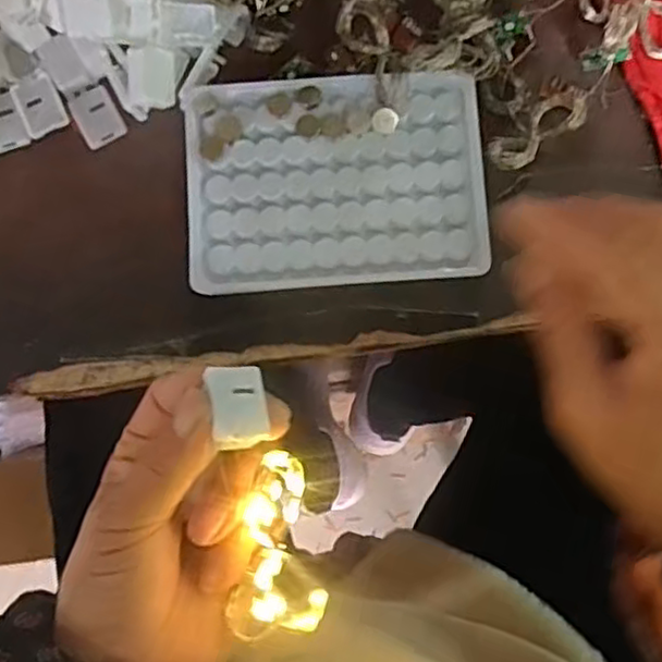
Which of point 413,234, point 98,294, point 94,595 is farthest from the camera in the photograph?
point 98,294

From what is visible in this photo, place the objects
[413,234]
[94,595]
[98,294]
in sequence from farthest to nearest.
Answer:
[98,294]
[413,234]
[94,595]

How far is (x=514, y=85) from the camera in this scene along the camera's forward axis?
34.1cm

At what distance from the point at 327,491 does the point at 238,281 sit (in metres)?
0.507

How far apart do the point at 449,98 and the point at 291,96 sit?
7.1 centimetres

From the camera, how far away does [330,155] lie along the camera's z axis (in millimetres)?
325

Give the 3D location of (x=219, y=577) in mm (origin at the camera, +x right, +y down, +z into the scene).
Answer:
(-40, 88, 266)

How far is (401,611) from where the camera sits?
0.439 meters

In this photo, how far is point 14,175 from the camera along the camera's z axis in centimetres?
35.5

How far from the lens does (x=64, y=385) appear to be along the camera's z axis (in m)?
0.340

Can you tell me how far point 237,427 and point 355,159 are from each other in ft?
0.466

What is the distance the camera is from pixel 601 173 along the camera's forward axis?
1.110 ft

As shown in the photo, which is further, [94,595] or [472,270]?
[472,270]

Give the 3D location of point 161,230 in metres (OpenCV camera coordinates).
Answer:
(-0.080, -0.048, 0.350)

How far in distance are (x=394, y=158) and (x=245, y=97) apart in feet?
0.240

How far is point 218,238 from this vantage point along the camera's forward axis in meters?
0.324

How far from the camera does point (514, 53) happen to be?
0.338m

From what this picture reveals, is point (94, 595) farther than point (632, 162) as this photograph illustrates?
No

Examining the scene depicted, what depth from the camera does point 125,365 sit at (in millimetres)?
340

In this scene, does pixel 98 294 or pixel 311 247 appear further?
pixel 98 294

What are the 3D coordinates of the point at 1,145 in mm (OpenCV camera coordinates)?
(-157, -89, 353)

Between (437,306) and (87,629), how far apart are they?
0.625ft

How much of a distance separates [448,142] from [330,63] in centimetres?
6.8
